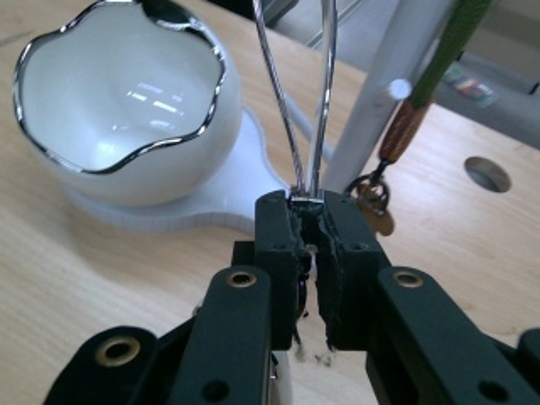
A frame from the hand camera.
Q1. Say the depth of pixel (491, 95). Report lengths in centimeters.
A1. about 178.2 centimeters

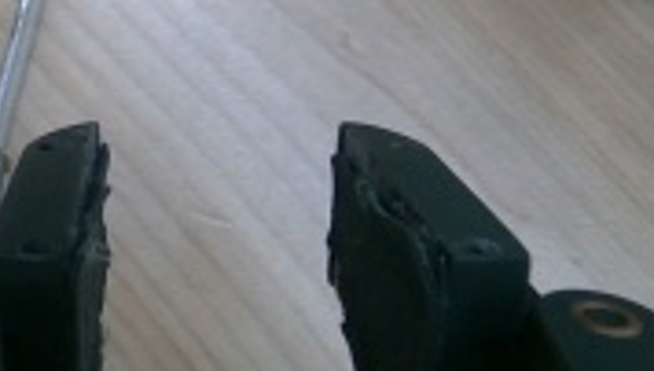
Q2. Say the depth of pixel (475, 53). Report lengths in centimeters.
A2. about 17.9 centimeters

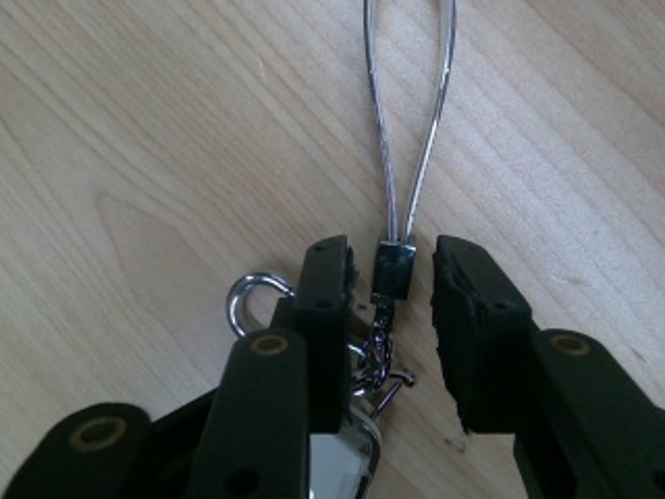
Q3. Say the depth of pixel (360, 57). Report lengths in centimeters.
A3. about 11.6 centimeters

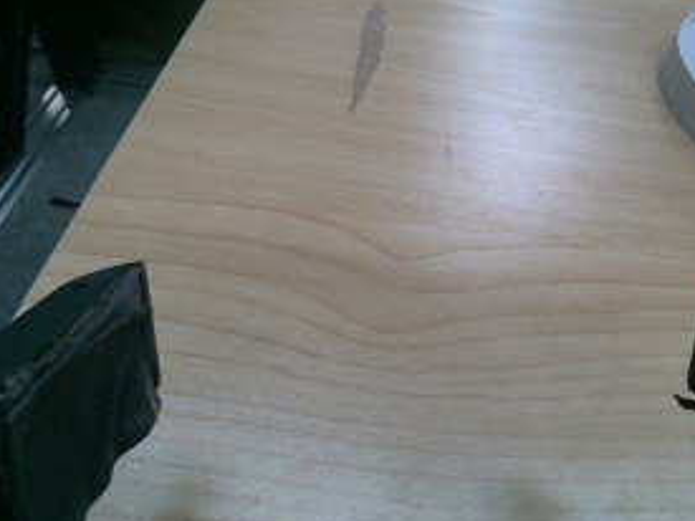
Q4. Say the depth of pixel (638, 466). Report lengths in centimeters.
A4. about 11.7 centimeters

